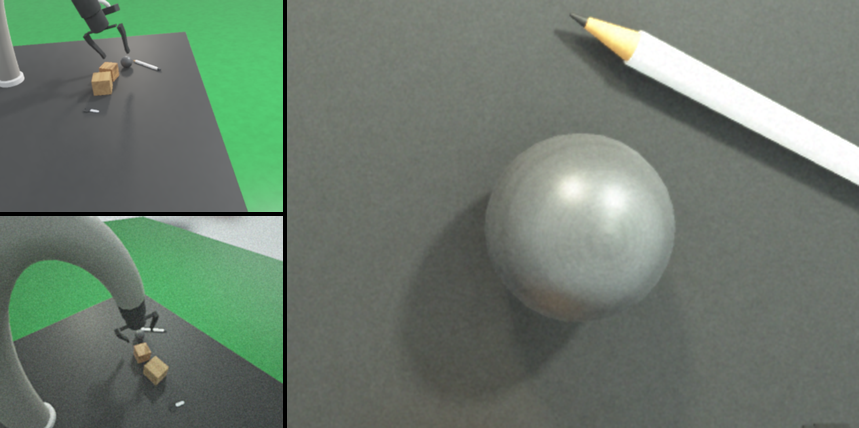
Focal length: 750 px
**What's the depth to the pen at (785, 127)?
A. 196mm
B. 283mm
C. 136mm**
A

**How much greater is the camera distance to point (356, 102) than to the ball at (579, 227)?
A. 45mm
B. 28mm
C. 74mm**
B

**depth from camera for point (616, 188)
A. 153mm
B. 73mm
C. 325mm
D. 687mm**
A

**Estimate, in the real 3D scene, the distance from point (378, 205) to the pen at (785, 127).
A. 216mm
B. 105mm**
B

